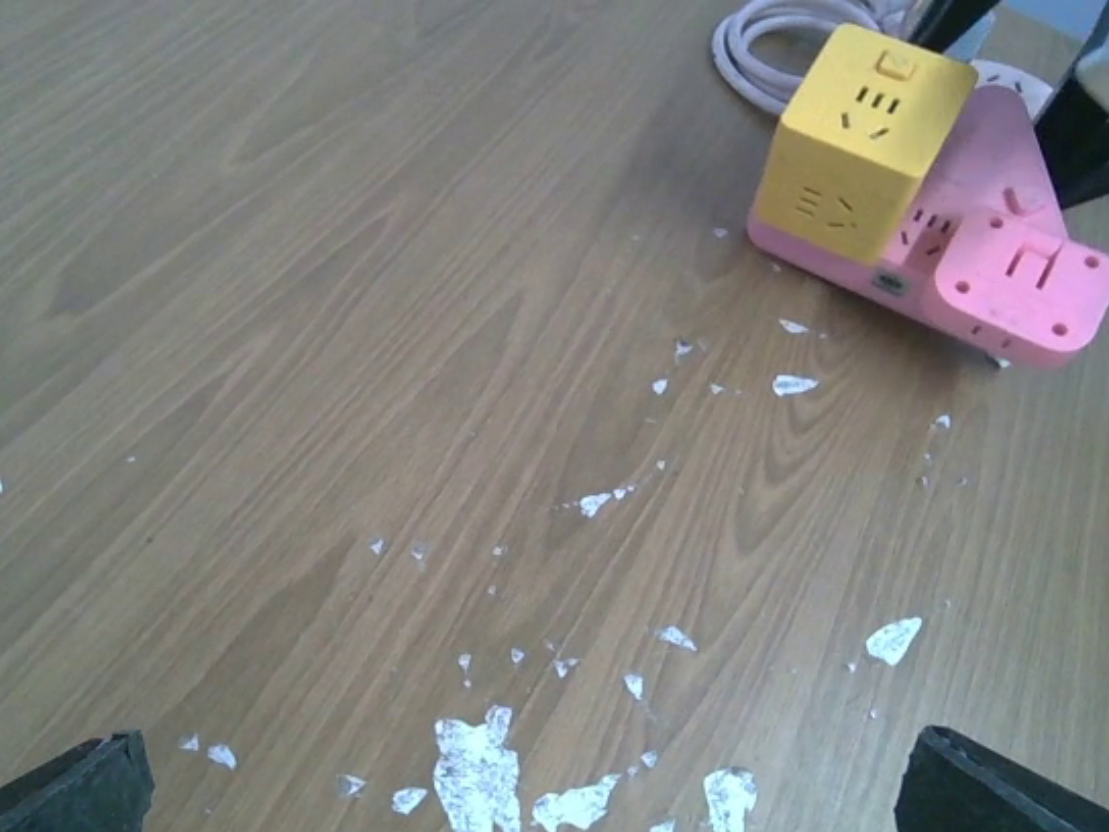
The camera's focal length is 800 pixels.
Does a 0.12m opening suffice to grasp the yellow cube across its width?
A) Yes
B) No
A
